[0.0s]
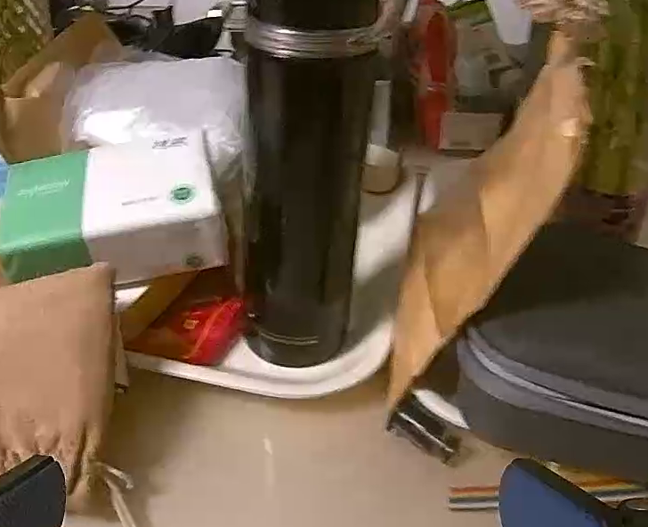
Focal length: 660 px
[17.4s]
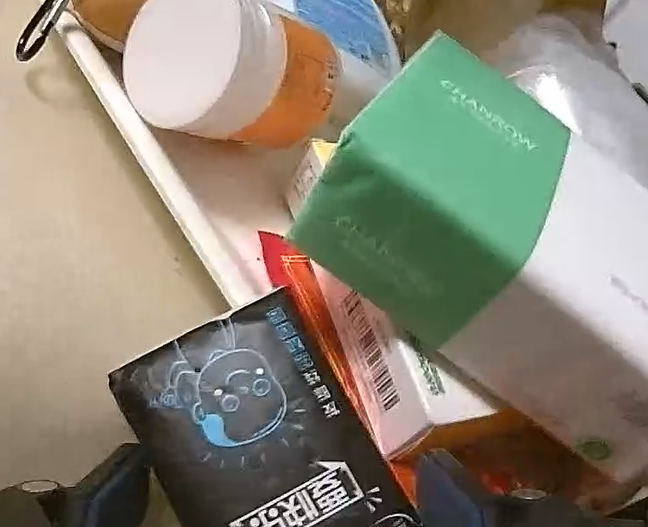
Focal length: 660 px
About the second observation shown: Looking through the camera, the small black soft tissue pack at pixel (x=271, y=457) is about 134 mm away.
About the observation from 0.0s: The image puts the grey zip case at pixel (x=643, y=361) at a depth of 290 mm.
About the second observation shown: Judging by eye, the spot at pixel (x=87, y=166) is 212 mm from the camera.
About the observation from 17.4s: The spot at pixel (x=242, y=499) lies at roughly 132 mm from the camera.
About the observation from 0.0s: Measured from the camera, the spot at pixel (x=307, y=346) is 380 mm away.
